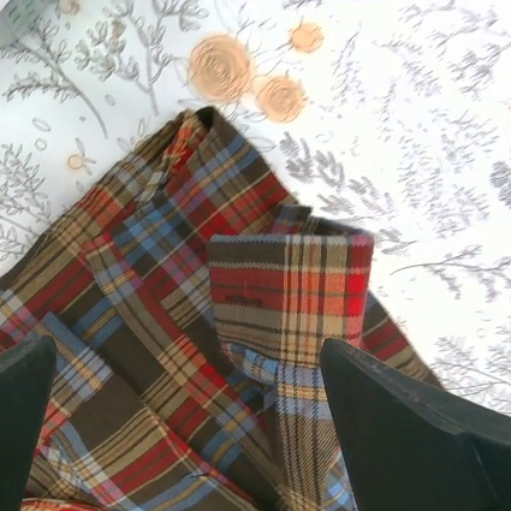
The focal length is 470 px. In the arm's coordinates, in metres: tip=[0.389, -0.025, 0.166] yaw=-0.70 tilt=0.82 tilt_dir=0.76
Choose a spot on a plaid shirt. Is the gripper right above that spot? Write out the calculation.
Plaid shirt: at (189, 291)
Spot straight below the gripper: (163, 308)
Offset right in the picture ≈ 0.016 m
Offset up in the picture ≈ 0.010 m
Picture right, in the arm's axes = (cos(yaw), sin(yaw)) = (cos(-0.70), sin(-0.70)) = (0.765, -0.644)
Picture up, in the arm's axes = (-sin(yaw), cos(yaw)) = (0.644, 0.765)
Move = offset right × picture right + offset up × picture up = 0.016 × (0.765, -0.644) + 0.010 × (0.644, 0.765) = (0.019, -0.003) m
Goal = tip + move = (0.389, -0.025) + (0.019, -0.003) = (0.408, -0.028) m
Length of the move = √(0.019² + (-0.003)²) = 0.019 m
Lined up (within 0.02 m)? 0.019 < 0.02, so yes
